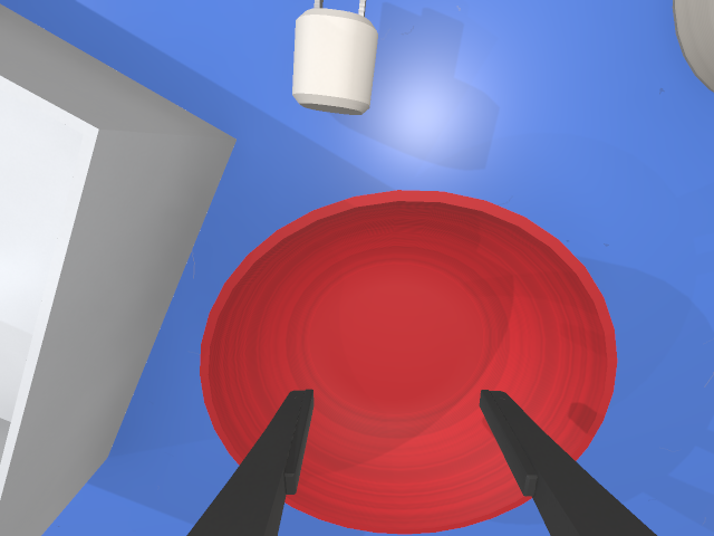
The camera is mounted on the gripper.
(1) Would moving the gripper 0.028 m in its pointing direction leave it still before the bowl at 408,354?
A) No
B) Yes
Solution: B
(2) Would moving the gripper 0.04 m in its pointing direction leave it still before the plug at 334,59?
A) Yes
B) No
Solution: B
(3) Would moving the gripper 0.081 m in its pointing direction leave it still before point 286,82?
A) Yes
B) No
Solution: B
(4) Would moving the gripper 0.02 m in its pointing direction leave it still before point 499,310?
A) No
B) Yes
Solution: B
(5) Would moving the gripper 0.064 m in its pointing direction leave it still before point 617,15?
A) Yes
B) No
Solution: B
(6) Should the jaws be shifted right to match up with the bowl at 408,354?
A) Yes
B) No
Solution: A
